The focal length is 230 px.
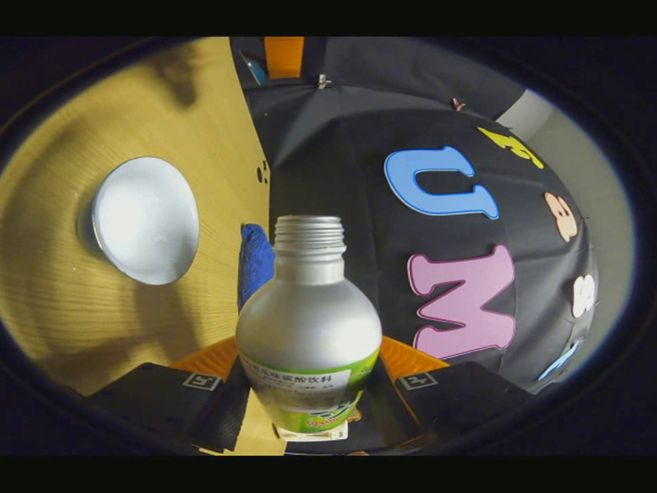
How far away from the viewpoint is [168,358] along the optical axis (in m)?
0.130

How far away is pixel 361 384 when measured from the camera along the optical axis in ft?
0.298

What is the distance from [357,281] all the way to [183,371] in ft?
1.572

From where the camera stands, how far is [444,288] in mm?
475

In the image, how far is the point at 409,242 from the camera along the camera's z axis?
0.522 m

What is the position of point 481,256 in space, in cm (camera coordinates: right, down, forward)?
(41.2, 2.6, 47.8)

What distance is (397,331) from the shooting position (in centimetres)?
46.9

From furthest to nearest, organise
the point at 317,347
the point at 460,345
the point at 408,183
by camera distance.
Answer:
the point at 408,183 > the point at 460,345 > the point at 317,347

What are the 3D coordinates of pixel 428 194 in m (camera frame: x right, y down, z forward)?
(0.272, -0.161, 0.532)

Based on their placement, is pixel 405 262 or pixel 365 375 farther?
pixel 405 262

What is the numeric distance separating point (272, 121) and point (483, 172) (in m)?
0.641

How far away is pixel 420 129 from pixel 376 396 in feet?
2.551

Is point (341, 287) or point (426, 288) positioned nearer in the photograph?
point (341, 287)

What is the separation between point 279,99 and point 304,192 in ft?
1.038

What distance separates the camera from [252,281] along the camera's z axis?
13.69 inches

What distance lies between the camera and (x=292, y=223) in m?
0.086

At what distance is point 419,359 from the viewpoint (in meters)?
0.092
